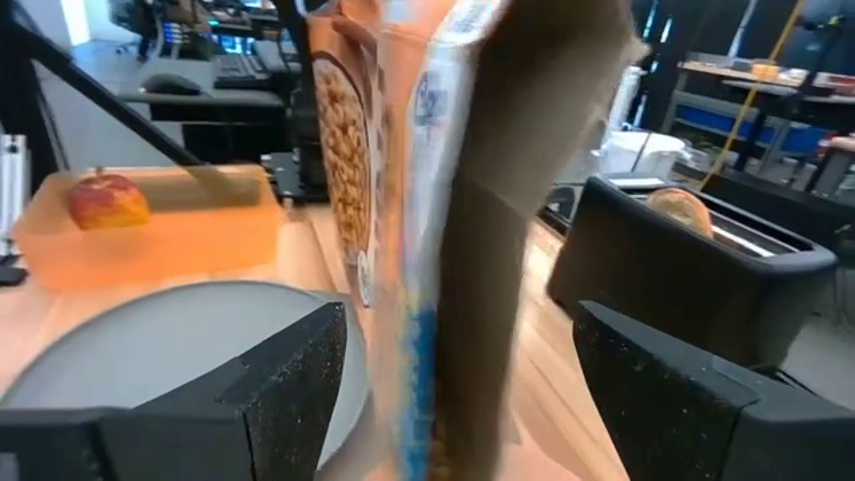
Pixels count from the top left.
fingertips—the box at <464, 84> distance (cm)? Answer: 5.5
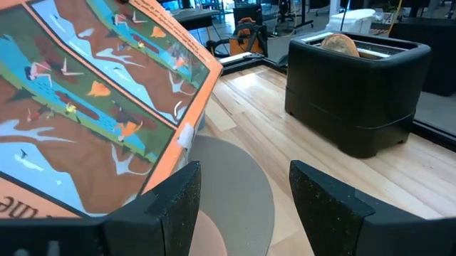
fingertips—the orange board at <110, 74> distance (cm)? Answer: 18.1
